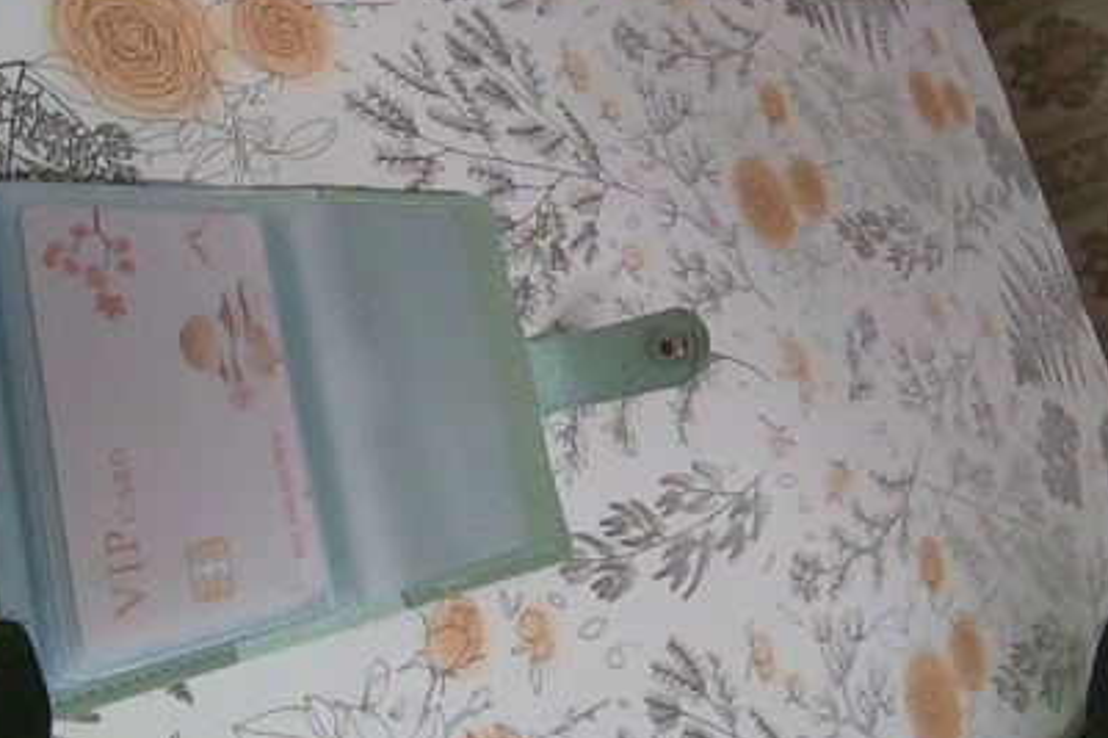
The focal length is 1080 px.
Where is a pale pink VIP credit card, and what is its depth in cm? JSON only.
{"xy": [180, 465], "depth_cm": 21.6}
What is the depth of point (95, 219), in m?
0.218
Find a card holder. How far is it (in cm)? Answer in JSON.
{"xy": [388, 424], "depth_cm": 25.8}
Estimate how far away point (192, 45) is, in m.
0.263
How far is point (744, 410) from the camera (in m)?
0.379
